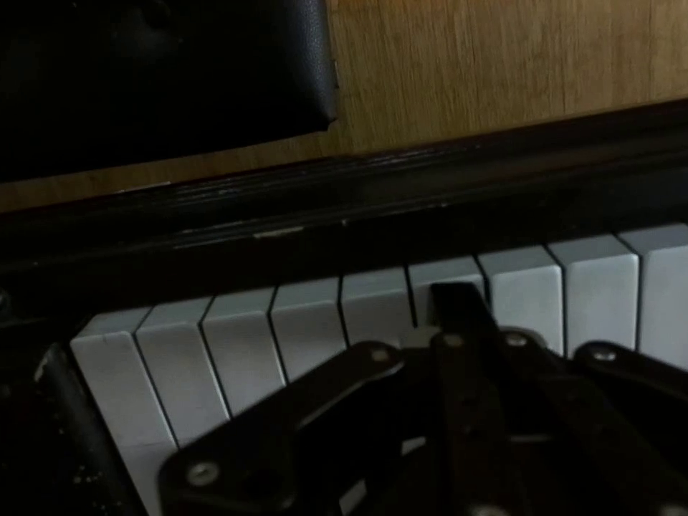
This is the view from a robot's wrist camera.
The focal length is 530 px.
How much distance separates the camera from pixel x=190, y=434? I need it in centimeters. It's 19.2 centimeters away.
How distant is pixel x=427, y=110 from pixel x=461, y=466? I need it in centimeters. approx 84.7 centimeters
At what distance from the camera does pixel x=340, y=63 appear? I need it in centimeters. Roughly 84.7 centimeters.
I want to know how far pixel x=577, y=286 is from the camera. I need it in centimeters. Depth: 16.5 centimeters.
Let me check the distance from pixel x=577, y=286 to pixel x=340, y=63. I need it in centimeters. Roughly 75.9 centimeters in a straight line.
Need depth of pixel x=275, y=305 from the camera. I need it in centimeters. Its depth is about 17.5 centimeters.
